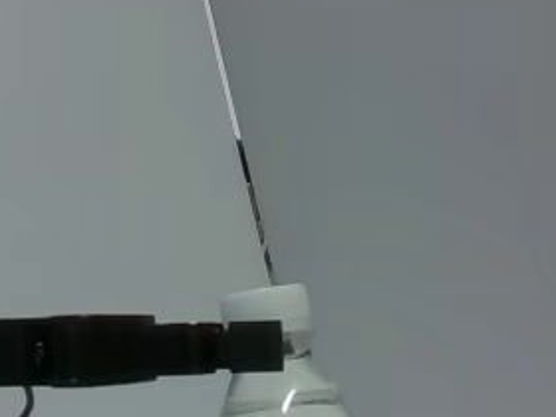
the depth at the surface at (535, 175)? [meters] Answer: 0.695 m
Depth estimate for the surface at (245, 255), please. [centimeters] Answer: 93.7 cm
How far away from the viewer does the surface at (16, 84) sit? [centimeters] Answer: 85.7 cm
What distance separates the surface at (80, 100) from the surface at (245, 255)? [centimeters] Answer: 17.7 cm
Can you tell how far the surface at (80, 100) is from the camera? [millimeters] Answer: 880 mm
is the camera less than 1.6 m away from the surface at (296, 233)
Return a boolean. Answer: true
